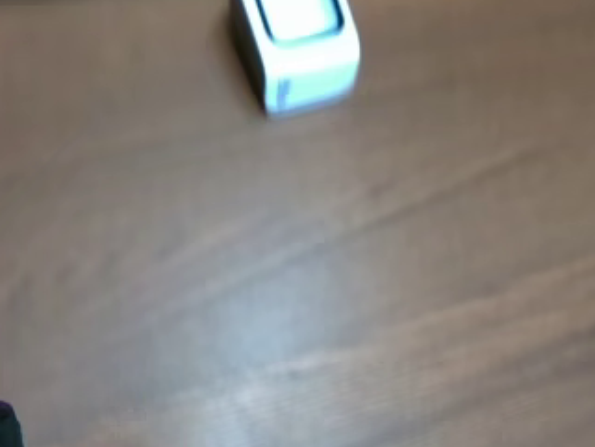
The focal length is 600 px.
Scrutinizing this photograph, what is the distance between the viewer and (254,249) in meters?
0.492

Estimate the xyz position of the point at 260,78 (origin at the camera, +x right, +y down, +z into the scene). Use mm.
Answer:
(-31, -123, 513)

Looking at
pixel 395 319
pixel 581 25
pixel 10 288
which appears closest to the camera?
pixel 10 288

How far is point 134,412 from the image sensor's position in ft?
1.418

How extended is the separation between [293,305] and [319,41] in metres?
0.218

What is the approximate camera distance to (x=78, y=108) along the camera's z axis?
514 millimetres

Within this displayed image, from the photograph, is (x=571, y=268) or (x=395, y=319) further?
(x=571, y=268)

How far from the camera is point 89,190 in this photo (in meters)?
0.489

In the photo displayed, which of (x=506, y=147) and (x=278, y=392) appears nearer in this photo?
(x=278, y=392)

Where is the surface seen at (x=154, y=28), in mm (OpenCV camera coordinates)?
(-130, -178, 556)

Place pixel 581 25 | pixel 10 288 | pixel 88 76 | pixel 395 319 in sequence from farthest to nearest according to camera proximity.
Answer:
pixel 581 25
pixel 88 76
pixel 395 319
pixel 10 288

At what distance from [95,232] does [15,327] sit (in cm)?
8.9

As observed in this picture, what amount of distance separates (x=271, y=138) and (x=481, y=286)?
0.733ft

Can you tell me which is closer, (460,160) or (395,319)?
(395,319)

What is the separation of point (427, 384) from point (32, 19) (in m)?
0.460

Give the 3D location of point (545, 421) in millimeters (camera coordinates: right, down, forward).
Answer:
(202, 161, 478)

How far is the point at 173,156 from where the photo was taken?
511mm

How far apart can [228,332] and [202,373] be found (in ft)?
0.117

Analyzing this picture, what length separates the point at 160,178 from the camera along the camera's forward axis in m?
0.502

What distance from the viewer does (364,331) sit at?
48.1 cm

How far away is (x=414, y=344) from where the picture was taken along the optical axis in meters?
0.484

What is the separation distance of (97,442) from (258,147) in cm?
26.3

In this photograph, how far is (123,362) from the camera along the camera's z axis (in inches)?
17.44
